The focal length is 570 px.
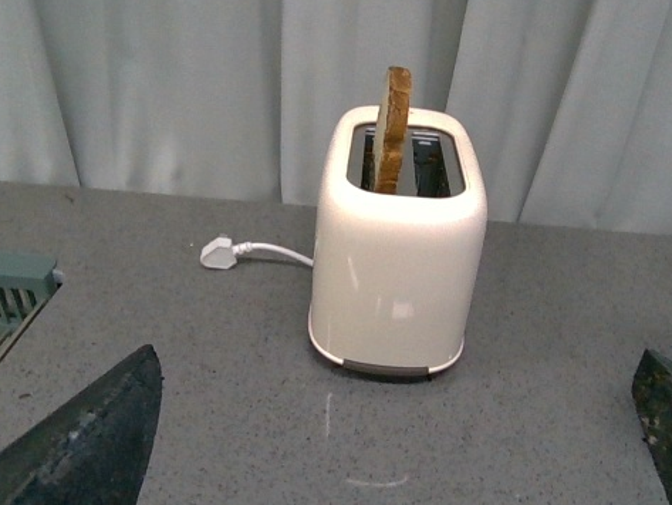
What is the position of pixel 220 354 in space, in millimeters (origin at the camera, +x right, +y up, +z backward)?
(-101, -90, -497)

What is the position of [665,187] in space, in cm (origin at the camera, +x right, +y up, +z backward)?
(40.3, 8.0, -68.6)

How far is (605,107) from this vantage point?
628 millimetres

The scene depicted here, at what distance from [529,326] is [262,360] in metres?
0.26

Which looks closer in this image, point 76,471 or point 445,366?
point 76,471

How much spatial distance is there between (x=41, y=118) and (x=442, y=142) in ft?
1.65

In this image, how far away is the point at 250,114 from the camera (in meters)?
0.69

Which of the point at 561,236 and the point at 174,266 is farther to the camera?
the point at 561,236

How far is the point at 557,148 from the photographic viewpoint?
65.8 centimetres

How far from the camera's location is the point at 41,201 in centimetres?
71.6

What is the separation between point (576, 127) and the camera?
2.114 ft

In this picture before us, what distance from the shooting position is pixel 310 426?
437 mm

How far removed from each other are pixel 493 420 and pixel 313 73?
16.58 inches

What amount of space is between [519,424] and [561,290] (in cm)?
20.9

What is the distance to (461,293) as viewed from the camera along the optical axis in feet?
1.44

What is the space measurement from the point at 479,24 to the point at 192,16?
1.018ft

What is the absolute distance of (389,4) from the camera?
1.976ft

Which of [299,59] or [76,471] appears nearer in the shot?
[76,471]

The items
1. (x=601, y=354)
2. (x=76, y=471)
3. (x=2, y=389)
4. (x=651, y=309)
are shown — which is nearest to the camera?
(x=76, y=471)

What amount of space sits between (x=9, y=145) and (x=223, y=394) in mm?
495

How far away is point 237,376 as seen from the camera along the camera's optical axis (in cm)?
47.6

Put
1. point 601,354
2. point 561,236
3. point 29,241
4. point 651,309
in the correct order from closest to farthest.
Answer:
point 601,354
point 651,309
point 29,241
point 561,236

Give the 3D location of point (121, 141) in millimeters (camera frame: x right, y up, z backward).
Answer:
(-273, 141, -725)
